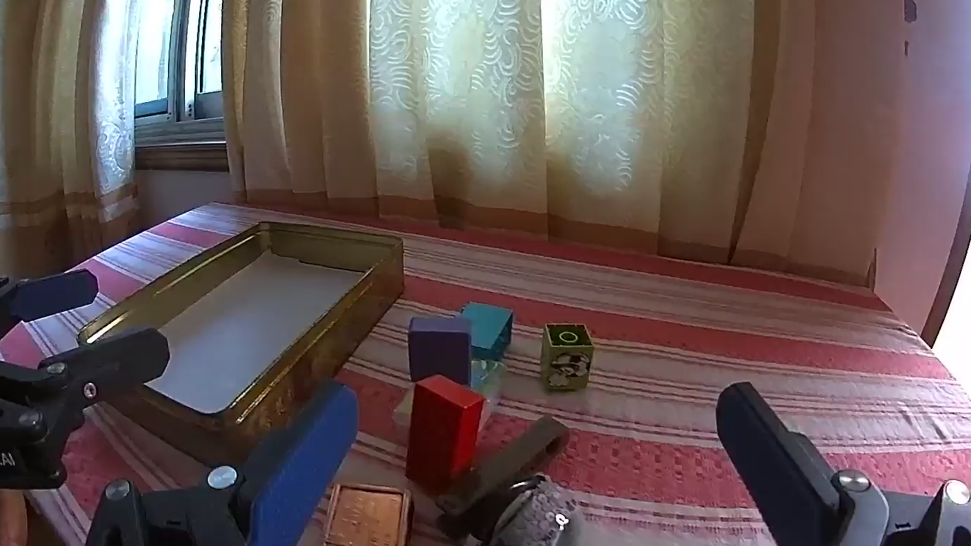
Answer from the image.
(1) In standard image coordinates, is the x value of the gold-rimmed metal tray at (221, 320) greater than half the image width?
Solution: No.
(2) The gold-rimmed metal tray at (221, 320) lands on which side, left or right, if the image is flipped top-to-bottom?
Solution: Left.
